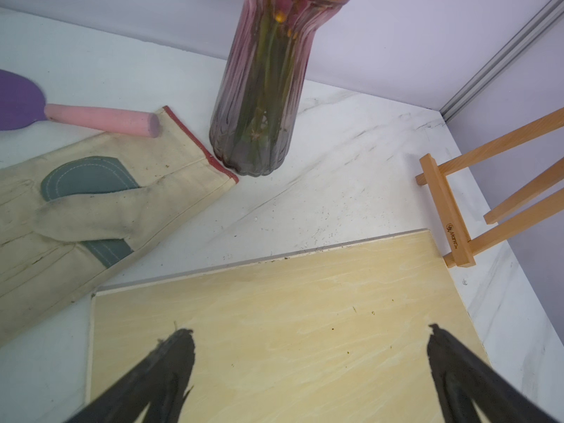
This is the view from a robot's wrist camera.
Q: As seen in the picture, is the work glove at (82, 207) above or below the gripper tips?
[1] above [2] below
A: [1] above
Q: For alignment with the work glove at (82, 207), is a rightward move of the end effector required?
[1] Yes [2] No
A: [2] No
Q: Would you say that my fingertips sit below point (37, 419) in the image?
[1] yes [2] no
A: [2] no
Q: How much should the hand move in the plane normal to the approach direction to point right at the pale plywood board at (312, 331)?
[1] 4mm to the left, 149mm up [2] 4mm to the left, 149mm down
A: [2] 4mm to the left, 149mm down
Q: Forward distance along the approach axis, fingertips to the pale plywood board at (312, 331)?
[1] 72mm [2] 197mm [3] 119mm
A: [3] 119mm
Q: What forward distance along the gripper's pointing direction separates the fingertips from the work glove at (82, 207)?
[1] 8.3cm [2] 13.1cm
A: [2] 13.1cm
